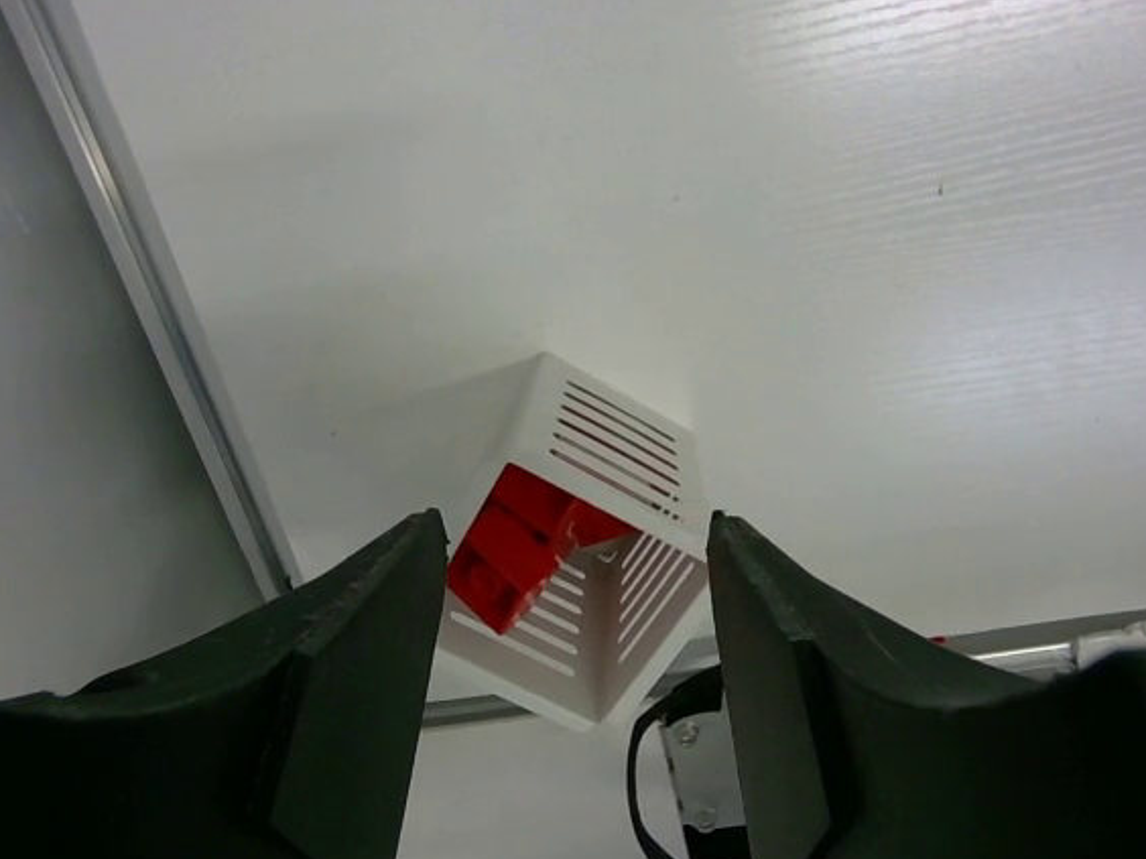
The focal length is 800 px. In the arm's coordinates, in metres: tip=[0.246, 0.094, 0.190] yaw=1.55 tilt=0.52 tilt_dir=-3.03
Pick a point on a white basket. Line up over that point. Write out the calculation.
White basket: pixel (616, 614)
Going straight down, the gripper lands at: (624, 317)
Gap right in the picture ≈ -0.001 m
Gap up in the picture ≈ -0.108 m
Picture right, in the arm's axes = (cos(yaw), sin(yaw)) = (cos(1.55), sin(1.55)) = (0.021, 1.000)
Picture up, in the arm's axes = (-sin(yaw), cos(yaw)) = (-1.000, 0.021)
Move = gap right × picture right + gap up × picture up = -0.001 × (0.021, 1.000) + (-0.108) × (-1.000, 0.021) = (0.108, -0.003) m
Goal = tip + move = (0.246, 0.094) + (0.108, -0.003) = (0.354, 0.091) m
Length of the move = √(0.108² + (-0.003)²) = 0.108 m
Lined up to begin with (within 0.02 m)? 0.108 ≥ 0.02, so no
